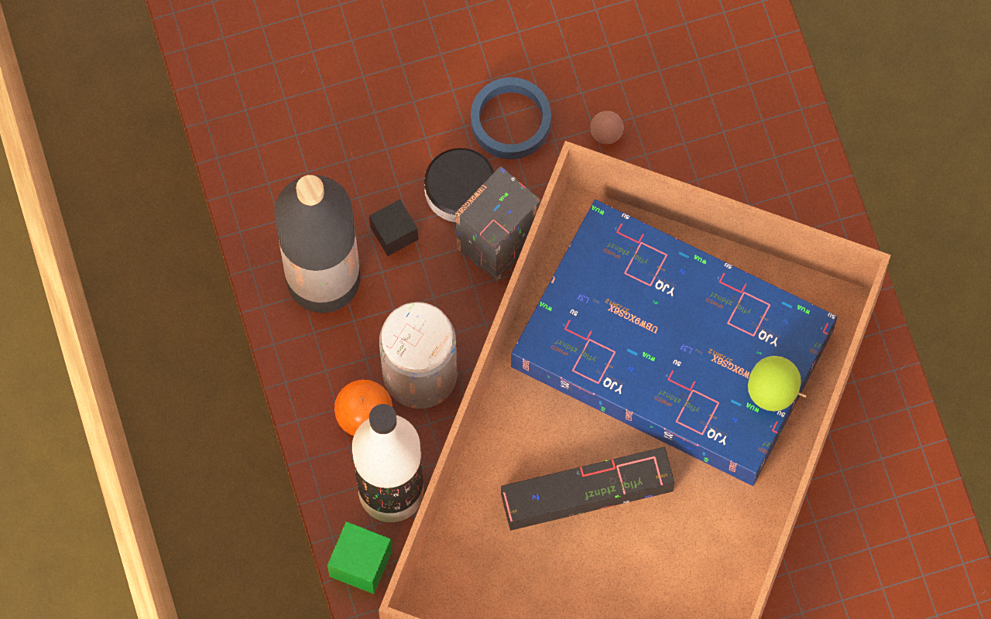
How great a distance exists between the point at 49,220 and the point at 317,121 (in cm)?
36.2

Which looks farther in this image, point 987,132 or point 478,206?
point 987,132

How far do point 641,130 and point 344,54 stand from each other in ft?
1.215

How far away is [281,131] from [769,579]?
2.693 ft

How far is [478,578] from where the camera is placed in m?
4.373

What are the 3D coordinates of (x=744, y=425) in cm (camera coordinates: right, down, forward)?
(28.7, 13.3, 437.1)

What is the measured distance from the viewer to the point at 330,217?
423.6cm

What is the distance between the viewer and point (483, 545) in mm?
4385

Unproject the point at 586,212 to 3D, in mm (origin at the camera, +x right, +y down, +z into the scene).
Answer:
(108, -116, 4512)

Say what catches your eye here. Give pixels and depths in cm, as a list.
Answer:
- bottle [388, 466]: 420.4 cm

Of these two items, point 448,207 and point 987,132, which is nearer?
point 448,207

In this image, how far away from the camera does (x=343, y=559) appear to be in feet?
14.195

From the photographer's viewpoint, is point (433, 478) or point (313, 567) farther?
point (313, 567)

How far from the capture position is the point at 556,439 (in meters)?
4.425

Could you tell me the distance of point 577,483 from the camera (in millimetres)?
4367

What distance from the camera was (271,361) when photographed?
4.459 m

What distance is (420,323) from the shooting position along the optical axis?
4.315 m

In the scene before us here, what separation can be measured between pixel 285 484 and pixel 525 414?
0.942 metres
